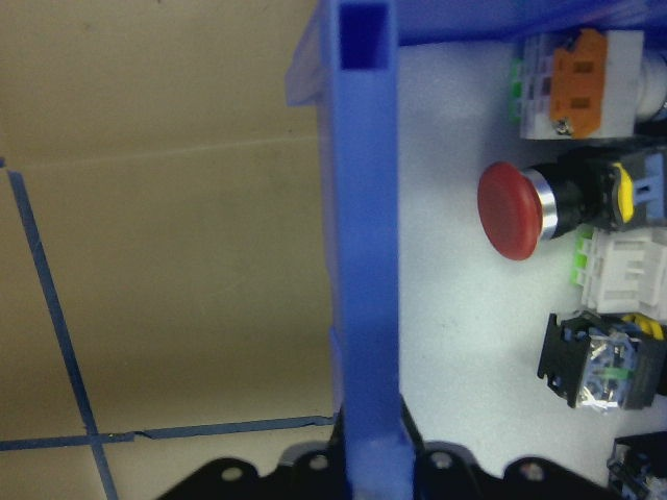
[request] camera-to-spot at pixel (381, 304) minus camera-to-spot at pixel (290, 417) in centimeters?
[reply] -30.3 cm
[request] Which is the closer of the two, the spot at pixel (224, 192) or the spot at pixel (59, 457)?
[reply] the spot at pixel (224, 192)
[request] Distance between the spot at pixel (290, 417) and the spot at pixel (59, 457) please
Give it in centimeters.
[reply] 20.7 cm
